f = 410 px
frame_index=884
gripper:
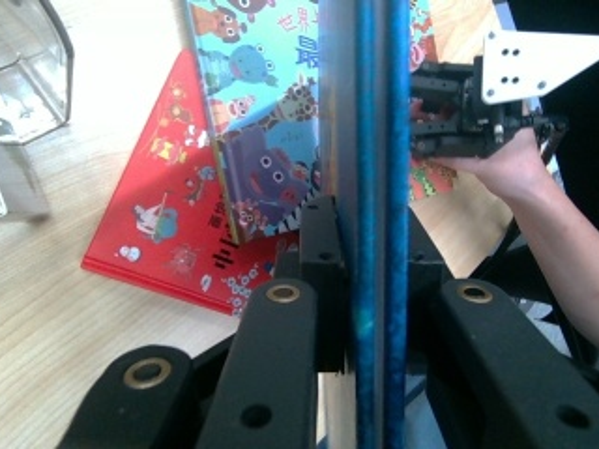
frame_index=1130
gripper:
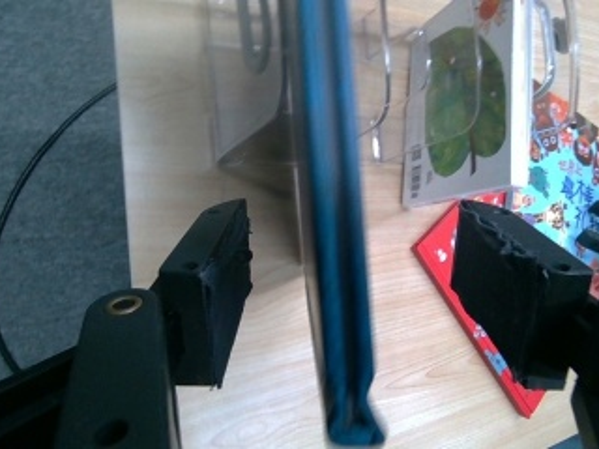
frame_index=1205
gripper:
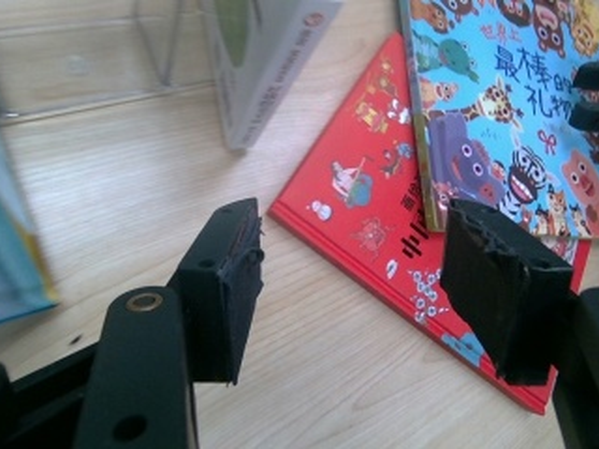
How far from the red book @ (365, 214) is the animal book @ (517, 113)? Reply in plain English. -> Just about 17.0 cm.
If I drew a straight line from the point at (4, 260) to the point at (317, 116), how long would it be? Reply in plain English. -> The distance is about 18.8 cm.
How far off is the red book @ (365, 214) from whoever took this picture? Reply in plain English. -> Maybe 25.8 cm.
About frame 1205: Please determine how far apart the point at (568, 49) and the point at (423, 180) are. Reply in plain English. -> They're about 24.4 cm apart.
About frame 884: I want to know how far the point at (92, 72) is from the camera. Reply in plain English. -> 28.7 cm from the camera.
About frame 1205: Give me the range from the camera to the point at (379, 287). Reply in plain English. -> 25.2 cm.
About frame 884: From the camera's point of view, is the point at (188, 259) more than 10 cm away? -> yes
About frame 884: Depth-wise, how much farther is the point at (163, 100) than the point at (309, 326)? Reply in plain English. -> My estimate is 23.2 cm.
